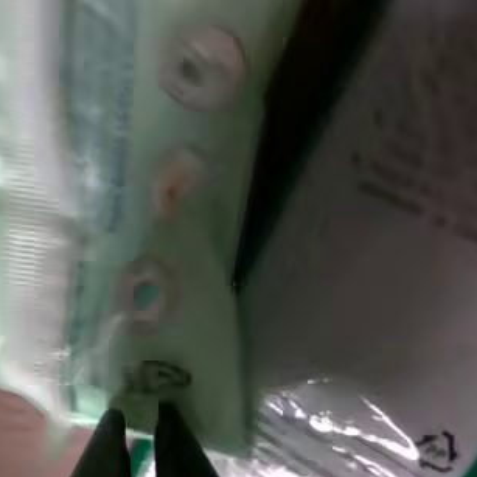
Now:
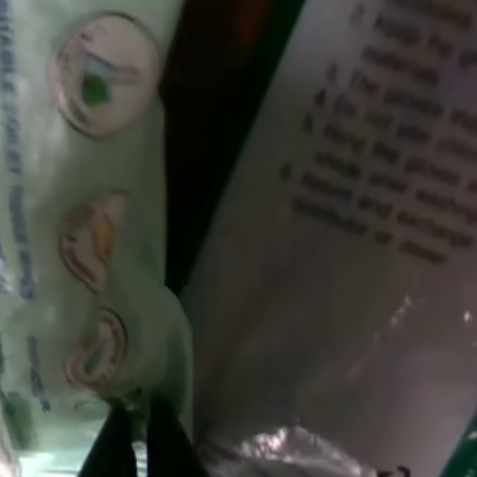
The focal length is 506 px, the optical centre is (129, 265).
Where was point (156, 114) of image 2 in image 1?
[249, 107]
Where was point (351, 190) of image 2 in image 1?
[413, 177]
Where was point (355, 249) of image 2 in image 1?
[412, 230]
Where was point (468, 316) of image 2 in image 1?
out of view
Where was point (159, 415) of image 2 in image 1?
on the gripper
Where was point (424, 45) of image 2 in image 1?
out of view
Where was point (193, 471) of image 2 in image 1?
on the gripper
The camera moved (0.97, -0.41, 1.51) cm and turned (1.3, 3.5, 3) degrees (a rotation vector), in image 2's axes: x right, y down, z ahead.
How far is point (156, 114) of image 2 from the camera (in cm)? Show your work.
In image 1: (249, 107)
Lens distortion: small
With the camera's turn undone = (249, 107) rotated by (-1.3, -3.5, -3) degrees = (208, 116)
Disparity in x = 208 - 156 = 52 px
Pixels from centre = 208 - 129 = 79 px
Depth = (focal length * move right - pixels from centre * move ahead) / disparity = (506 * 0.97 - 79 * 1.51) / 52 = (490.82 - 119.29) / 52 = 371.53 / 52 = 7.1 cm
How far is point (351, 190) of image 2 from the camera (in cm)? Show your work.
In image 1: (413, 177)
Lens distortion: small
With the camera's turn undone = (413, 177) rotated by (-1.3, -3.5, -3) degrees = (368, 178)
Disparity in x = 368 - 351 = 17 px
Pixels from centre = 368 - 129 = 239 px
Depth = (focal length * move right - pixels from centre * move ahead) / disparity = (506 * 0.97 - 239 * 1.51) / 17 = (490.82 - 360.89) / 17 = 129.93 / 17 = 7.6 cm
